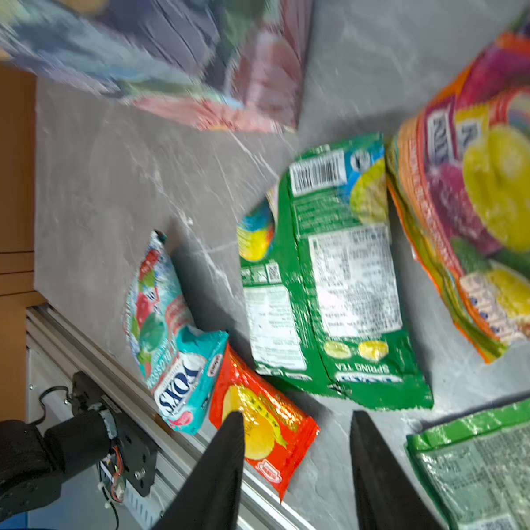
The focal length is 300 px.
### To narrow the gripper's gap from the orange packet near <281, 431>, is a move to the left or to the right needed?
left

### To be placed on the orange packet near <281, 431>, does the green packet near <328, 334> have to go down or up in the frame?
down

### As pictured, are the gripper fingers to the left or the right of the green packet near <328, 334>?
left

